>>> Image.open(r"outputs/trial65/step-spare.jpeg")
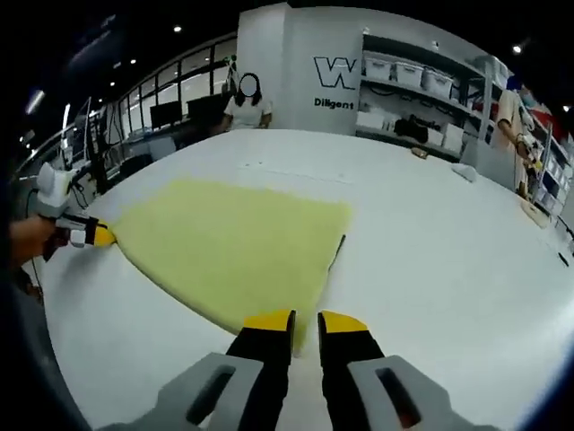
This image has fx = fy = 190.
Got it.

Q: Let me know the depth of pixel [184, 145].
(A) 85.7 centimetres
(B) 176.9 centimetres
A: B
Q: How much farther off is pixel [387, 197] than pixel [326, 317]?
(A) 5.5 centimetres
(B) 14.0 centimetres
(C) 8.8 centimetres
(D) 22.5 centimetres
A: D
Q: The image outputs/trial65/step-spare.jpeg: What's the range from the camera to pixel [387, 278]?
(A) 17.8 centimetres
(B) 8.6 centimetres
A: A
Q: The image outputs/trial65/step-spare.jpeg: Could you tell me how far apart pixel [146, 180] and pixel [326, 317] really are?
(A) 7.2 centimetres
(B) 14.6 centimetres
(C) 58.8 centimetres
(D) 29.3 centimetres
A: C
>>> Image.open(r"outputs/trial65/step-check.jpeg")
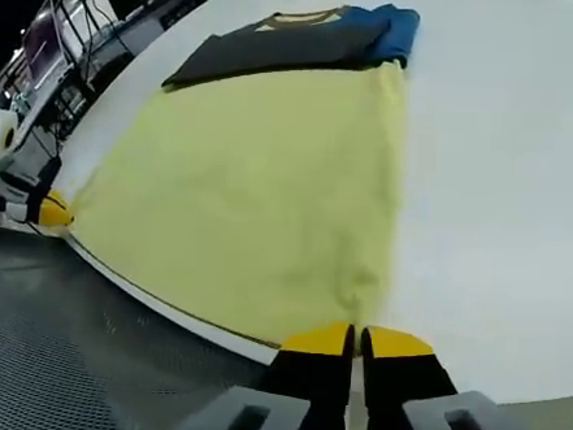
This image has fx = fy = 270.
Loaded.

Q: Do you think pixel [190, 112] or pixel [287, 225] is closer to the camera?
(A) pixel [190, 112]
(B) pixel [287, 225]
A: B
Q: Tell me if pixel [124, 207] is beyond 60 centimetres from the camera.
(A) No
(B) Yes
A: A
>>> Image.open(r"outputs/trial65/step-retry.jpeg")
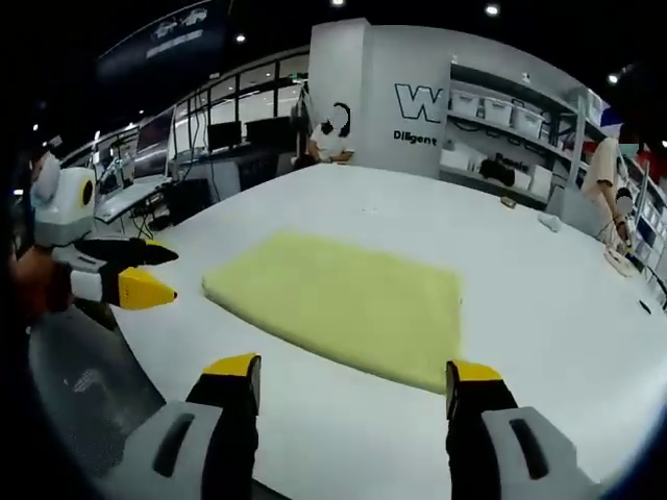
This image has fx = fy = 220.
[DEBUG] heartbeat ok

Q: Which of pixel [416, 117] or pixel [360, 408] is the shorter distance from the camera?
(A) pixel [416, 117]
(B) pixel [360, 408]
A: B
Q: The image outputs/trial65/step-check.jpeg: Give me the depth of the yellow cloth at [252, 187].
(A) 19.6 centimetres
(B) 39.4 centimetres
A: A
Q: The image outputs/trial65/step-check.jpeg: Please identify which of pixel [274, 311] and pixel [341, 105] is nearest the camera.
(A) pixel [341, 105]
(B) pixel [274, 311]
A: B
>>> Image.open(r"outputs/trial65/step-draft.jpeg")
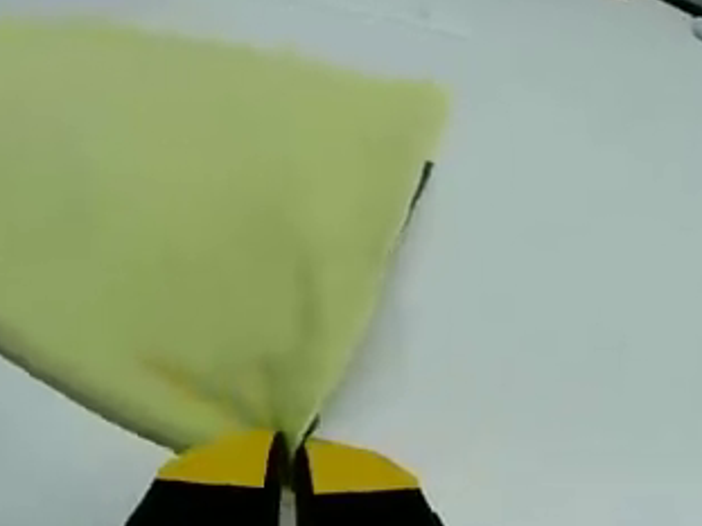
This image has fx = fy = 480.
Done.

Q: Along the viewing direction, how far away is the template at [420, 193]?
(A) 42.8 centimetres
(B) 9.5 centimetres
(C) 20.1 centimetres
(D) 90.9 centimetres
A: C
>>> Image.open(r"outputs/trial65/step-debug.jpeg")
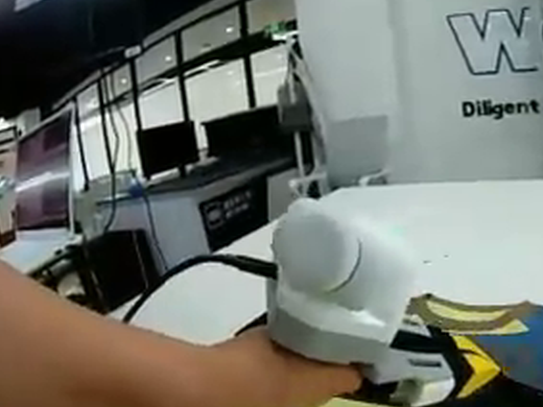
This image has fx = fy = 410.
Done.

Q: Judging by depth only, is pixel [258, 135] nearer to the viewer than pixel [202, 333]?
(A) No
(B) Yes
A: A
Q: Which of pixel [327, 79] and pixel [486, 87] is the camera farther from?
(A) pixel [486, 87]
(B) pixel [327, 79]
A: B
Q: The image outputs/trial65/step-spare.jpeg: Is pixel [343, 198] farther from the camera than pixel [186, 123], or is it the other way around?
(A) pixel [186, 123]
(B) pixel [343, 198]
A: A
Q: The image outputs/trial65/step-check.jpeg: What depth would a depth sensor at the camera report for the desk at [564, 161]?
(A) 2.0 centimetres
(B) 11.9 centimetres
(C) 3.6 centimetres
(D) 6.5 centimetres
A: B
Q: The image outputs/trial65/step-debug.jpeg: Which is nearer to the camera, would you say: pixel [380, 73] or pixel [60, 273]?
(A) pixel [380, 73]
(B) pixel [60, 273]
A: A
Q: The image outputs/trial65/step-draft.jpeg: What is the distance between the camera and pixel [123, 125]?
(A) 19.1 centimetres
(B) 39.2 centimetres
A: A
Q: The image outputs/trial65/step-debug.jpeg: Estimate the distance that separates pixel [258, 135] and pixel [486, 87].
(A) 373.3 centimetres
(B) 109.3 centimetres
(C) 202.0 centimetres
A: C
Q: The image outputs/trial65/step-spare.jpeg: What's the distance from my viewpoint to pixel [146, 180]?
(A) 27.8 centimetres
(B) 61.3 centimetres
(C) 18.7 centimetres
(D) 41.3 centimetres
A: D
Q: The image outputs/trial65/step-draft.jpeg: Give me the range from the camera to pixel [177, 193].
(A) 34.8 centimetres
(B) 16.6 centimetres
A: B
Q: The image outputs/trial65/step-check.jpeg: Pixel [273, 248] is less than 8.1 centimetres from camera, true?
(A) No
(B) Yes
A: A
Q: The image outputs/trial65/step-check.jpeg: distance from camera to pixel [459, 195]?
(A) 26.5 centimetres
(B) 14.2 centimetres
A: B
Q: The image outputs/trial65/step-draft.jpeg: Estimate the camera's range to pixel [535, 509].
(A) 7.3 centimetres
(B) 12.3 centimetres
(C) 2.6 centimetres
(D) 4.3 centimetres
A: B
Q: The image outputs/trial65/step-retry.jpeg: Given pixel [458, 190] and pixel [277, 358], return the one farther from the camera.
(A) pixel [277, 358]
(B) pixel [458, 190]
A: B
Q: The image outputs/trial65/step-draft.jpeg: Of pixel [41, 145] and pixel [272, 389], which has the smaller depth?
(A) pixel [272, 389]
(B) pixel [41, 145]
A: A
